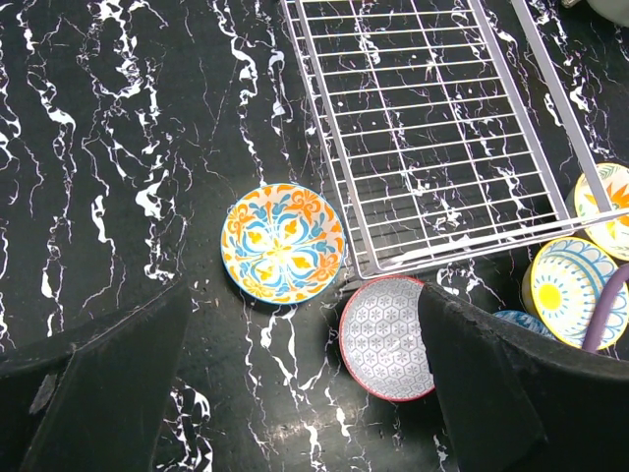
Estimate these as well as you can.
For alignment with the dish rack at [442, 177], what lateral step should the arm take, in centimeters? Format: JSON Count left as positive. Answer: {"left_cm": -17.0}
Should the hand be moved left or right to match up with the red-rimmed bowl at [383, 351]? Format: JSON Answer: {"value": "right"}
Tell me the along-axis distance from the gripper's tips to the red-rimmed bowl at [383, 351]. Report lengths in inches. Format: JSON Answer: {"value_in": 3.6}
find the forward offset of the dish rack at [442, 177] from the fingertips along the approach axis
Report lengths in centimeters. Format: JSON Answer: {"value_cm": 29.1}
